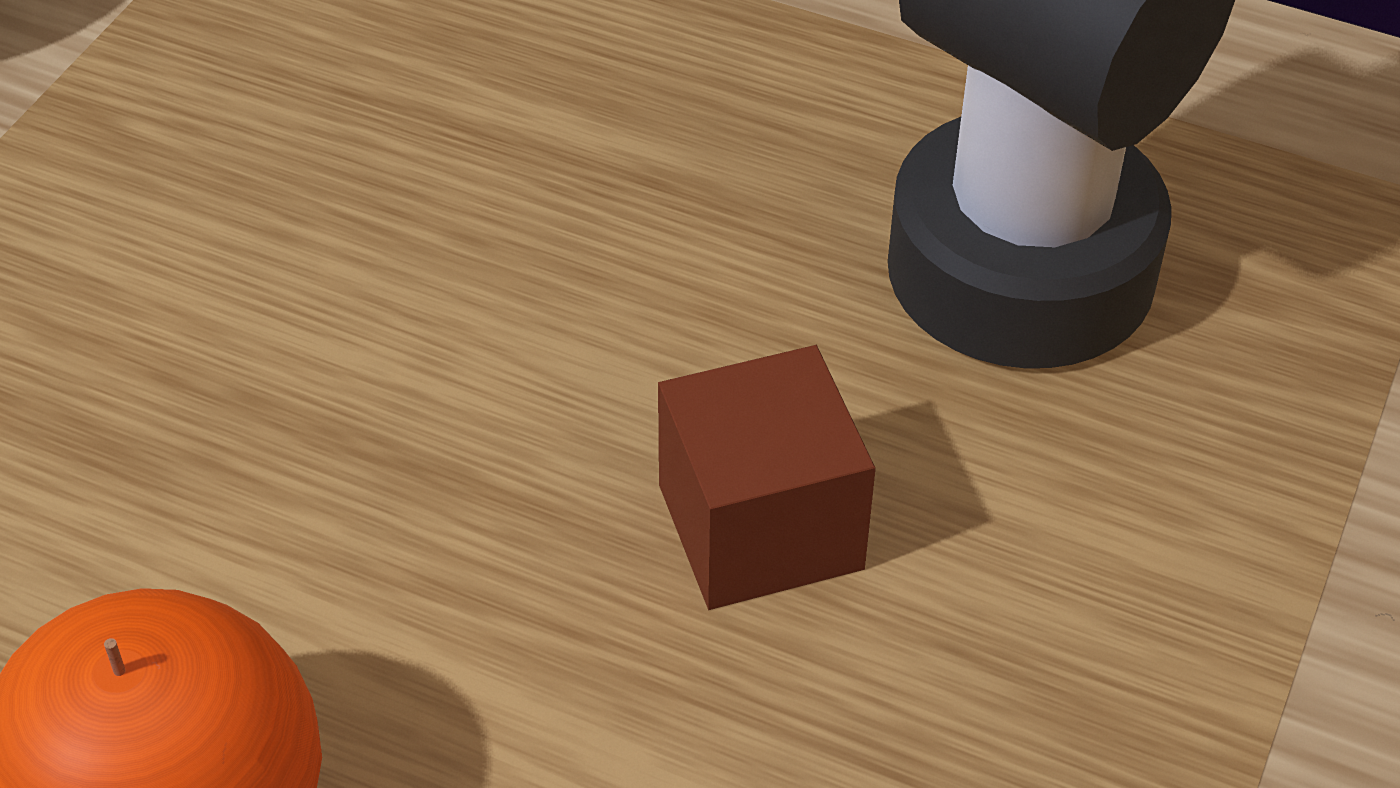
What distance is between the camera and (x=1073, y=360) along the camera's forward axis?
2.008 ft

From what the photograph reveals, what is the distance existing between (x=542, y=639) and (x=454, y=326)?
109 millimetres

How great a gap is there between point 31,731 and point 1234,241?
0.36 meters

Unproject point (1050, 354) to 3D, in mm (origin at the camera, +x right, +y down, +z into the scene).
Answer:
(95, -11, 608)

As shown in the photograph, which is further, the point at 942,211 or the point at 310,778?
the point at 942,211

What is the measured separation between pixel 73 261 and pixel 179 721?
218 millimetres

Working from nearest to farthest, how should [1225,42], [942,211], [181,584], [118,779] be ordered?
[118,779]
[181,584]
[942,211]
[1225,42]

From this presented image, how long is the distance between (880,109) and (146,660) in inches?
12.21

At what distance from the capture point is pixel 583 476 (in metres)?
0.59

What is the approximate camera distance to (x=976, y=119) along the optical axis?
58.1cm

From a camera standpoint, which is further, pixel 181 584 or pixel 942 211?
pixel 942 211

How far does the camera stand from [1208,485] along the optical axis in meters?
0.59

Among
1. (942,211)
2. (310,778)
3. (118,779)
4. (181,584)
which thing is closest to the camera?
(118,779)

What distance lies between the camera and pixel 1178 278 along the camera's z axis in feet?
2.10

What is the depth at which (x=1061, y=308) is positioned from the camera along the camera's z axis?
594mm

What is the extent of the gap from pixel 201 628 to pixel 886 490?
191 millimetres

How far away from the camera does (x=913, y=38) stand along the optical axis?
27.89 inches

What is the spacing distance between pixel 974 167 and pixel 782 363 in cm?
8.0

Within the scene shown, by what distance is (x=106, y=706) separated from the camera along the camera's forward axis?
1.521 ft

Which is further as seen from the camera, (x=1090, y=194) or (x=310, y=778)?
(x=1090, y=194)

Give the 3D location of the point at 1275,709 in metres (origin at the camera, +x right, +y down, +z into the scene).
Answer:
(0.140, 0.077, 0.546)

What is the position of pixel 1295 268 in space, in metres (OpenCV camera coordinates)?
(0.171, -0.036, 0.643)

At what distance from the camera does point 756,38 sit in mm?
707
